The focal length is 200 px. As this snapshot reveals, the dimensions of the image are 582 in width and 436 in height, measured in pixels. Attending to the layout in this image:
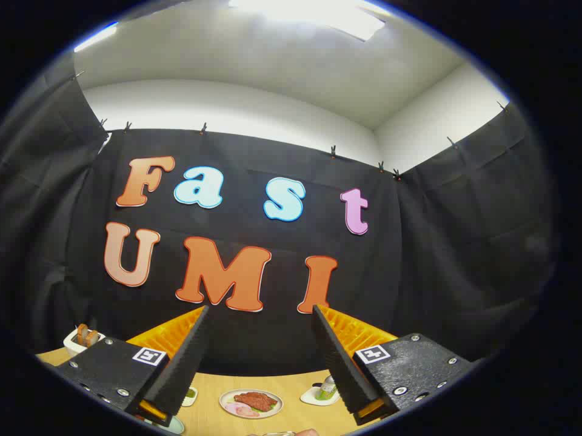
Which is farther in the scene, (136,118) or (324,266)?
(136,118)

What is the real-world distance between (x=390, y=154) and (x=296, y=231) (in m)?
1.748

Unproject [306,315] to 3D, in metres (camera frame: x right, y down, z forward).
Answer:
(0.081, 0.485, 0.768)

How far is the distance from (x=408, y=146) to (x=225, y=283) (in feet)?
7.027

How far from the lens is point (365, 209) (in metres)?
1.047

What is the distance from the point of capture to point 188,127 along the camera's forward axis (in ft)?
3.260

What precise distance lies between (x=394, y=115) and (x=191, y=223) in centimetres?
246.3

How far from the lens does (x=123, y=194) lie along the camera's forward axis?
2.290ft

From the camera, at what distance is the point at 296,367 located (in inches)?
26.42

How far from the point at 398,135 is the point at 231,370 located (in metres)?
2.626

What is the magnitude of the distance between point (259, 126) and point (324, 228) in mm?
1056

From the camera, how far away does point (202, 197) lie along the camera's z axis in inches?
31.83

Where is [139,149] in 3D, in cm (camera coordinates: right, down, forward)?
(-82.1, -46.1, 80.4)

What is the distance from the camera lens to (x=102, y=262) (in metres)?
0.567

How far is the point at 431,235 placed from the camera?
0.948 meters

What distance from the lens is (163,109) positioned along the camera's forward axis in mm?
1065

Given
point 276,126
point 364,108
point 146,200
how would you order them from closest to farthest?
point 146,200 < point 276,126 < point 364,108

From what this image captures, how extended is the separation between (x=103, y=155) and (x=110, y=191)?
0.335m

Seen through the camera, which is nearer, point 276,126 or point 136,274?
point 136,274

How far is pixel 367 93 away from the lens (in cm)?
161.2

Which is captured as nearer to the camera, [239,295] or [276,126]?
[239,295]

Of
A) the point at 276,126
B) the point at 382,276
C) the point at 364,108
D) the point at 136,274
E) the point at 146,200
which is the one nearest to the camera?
the point at 136,274

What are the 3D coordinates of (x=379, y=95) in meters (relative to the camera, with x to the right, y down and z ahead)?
(1.028, -1.524, 1.611)
